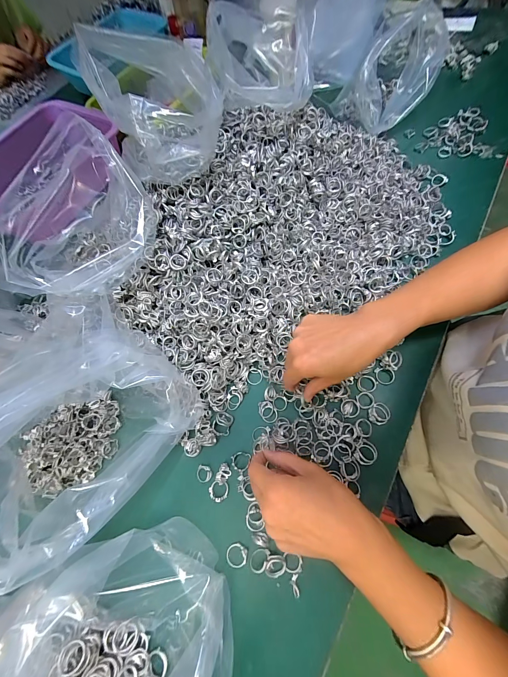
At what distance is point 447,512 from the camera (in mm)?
343

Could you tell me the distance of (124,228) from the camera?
13.96 inches

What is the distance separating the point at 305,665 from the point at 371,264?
0.443m

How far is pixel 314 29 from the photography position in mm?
612

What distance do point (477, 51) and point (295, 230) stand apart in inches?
23.65

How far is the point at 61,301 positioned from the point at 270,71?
1.563 feet

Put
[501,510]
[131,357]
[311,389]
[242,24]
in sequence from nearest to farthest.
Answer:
[501,510] < [131,357] < [311,389] < [242,24]

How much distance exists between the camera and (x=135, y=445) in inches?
11.81

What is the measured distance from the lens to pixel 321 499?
0.224m

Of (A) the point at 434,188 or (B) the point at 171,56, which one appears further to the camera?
(A) the point at 434,188

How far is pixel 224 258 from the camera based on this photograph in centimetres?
38.6

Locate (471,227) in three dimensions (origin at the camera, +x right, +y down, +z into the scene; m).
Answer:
(0.324, -0.166, 0.411)

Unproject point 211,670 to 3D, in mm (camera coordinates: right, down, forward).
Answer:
(-37, 289, 240)

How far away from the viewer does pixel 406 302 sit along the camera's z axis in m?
0.271

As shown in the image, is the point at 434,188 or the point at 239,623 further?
the point at 434,188

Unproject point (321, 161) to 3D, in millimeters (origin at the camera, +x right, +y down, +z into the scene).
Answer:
(107, -280, 437)

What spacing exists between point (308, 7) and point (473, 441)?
0.896 metres

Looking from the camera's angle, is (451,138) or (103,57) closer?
(103,57)

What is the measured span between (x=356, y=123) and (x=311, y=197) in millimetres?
258

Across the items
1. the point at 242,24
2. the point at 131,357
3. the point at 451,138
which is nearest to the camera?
the point at 131,357

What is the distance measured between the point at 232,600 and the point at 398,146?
2.283 feet

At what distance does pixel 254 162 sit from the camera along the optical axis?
420mm

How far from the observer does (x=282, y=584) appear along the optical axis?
0.914 ft
